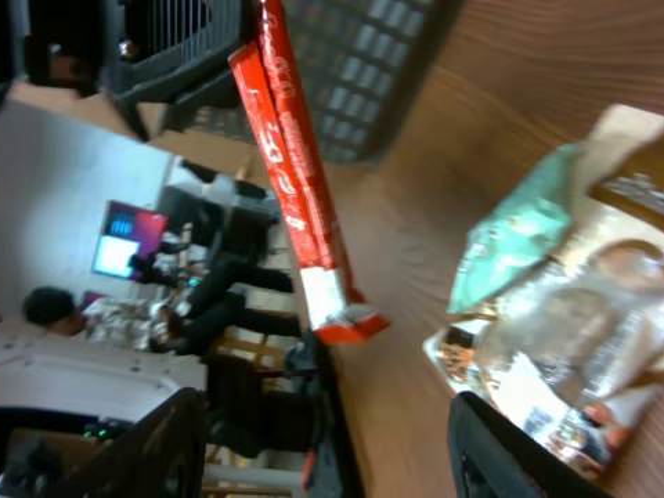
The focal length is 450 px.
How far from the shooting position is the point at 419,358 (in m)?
0.414

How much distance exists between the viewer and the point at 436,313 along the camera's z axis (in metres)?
0.411

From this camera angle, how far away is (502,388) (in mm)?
280

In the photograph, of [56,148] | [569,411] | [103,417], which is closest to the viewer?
[569,411]

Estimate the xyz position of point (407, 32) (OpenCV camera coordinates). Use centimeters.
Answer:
(8.7, -24.9, 51.3)

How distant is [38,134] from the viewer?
11.810ft

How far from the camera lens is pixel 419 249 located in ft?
1.525

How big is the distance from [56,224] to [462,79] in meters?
4.002

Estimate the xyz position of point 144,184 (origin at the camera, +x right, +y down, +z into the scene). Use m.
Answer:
(-1.598, -0.550, 3.822)

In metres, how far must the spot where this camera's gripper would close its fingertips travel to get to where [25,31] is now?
0.188

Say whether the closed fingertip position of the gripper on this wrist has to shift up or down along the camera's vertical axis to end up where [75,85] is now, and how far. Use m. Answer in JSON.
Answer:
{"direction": "up", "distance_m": 0.105}

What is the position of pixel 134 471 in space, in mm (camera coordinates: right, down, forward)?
(-28, 31, 63)

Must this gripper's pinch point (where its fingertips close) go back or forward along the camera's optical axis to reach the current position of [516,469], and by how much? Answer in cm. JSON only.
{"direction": "back", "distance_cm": 3.3}

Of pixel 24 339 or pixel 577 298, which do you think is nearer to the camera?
pixel 577 298

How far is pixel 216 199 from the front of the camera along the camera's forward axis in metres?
3.751

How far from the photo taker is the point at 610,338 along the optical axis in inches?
9.21

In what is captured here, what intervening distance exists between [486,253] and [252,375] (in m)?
0.296

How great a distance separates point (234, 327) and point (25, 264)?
2.549 m

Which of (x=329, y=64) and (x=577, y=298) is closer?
(x=577, y=298)

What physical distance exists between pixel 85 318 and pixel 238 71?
193.0cm

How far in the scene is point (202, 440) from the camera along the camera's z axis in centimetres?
9.3

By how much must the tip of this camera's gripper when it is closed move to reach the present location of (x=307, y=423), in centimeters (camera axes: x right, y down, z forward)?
(-2.6, 15.8, 39.9)

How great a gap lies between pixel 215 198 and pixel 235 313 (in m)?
1.865

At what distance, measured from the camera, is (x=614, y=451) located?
0.239m

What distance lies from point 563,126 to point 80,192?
13.374 feet

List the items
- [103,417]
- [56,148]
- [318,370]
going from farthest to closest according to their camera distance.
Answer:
[56,148]
[318,370]
[103,417]

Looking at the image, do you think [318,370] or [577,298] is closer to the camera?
[577,298]
